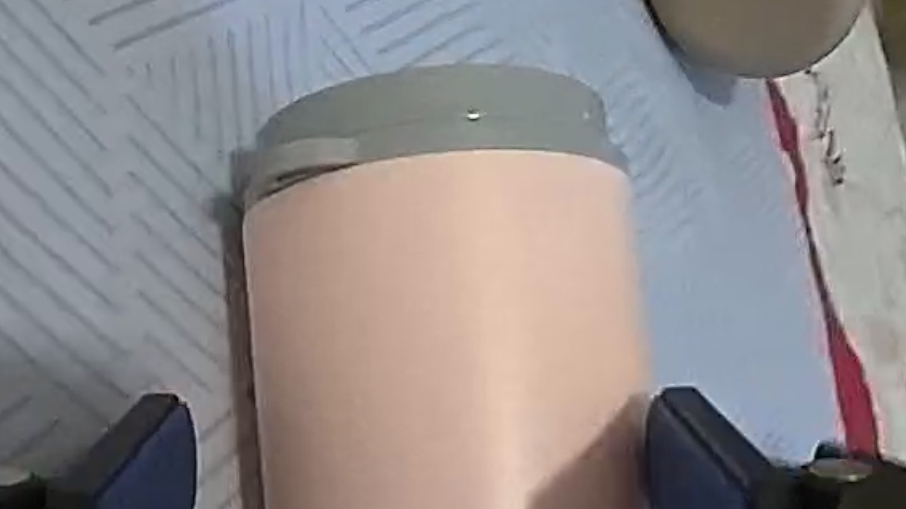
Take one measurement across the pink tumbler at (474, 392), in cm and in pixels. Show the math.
Real span: about 5.7 cm
Edge pixels: (252, 422), (651, 370)
Span in pixels = sqrt((651 - 252)^2 + (422 - 370)^2) = 402 px
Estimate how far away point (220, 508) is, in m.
0.18
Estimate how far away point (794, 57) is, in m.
0.38
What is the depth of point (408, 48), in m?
0.26
